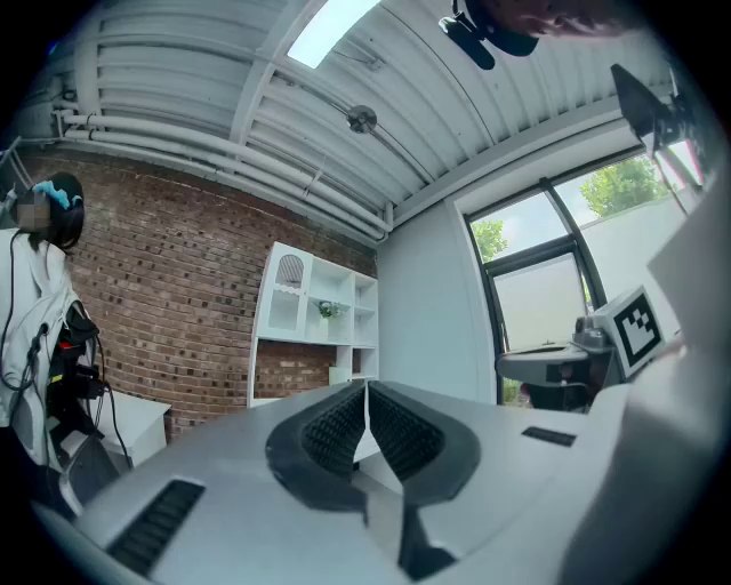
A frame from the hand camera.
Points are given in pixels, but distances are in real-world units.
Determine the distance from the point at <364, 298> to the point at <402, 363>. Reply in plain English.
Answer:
As the crow flies, the point at <364, 298> to the point at <402, 363> is 82 centimeters.
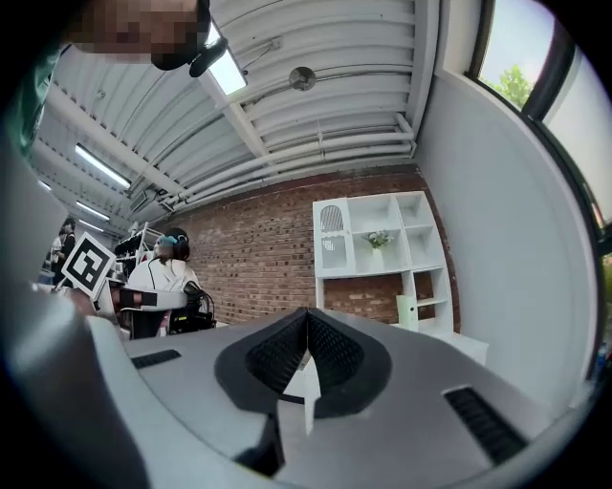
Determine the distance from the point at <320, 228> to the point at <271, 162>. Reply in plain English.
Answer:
As the crow flies, the point at <320, 228> to the point at <271, 162> is 124 centimeters.
